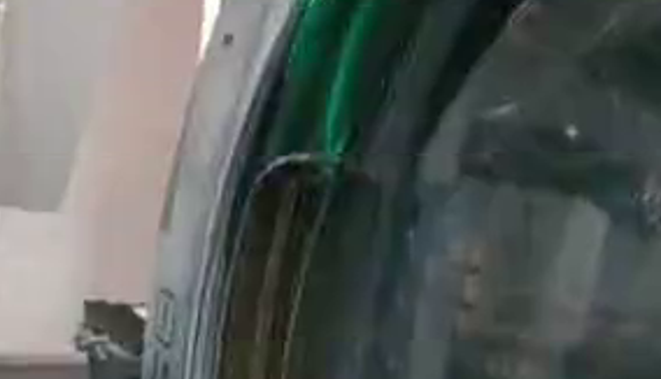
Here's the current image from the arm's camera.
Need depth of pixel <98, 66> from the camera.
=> 162.4 cm, roughly.
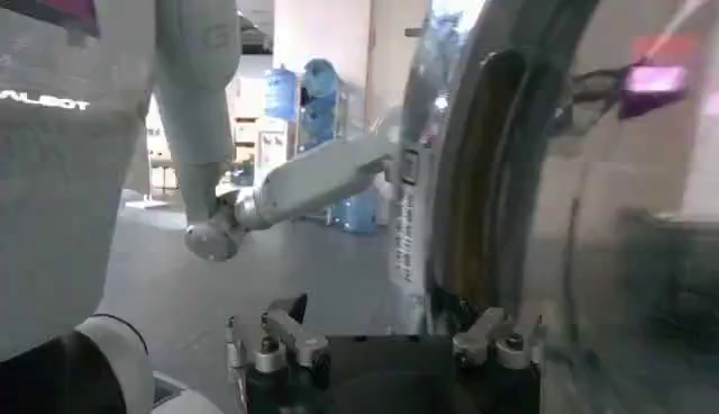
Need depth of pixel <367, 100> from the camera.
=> 331.0 cm, roughly.
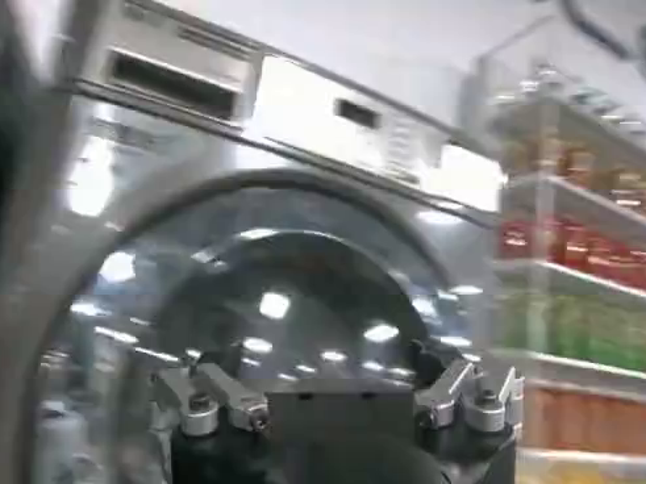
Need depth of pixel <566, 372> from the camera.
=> 181.6 cm, roughly.
